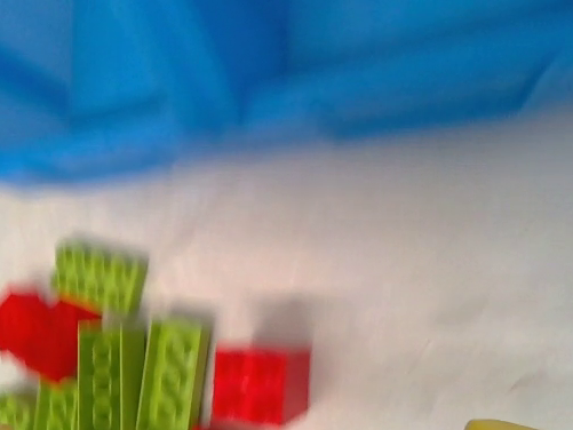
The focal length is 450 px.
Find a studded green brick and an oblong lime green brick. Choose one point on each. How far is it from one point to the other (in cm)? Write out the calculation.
Studded green brick: pixel (100, 279), depth ≈ 26.4 cm
Oblong lime green brick: pixel (13, 408), depth ≈ 27.4 cm
Difference in the image plane ≈ 9.8 cm
Depth difference = 27.4 − 26.4 = 1.0 cm
Distance = √(difference in the image plane² + depth difference²) = √(9.8² + 1.0²) = 9.9 cm
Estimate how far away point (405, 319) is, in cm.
19.6
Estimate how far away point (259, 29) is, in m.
0.197
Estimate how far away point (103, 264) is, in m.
0.260
